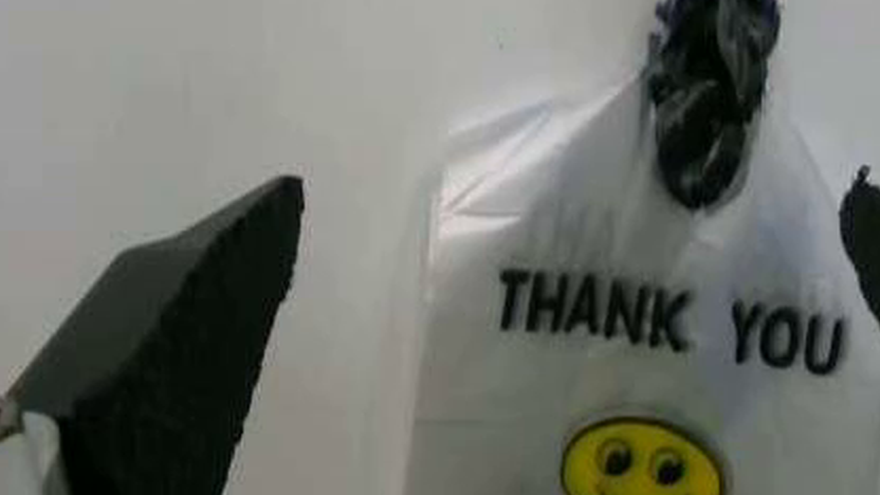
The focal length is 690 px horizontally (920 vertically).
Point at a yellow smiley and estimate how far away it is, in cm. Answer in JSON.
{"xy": [639, 477], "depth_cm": 45.6}
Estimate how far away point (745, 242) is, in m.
0.44
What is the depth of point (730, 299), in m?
0.45
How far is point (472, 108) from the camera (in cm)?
41.6
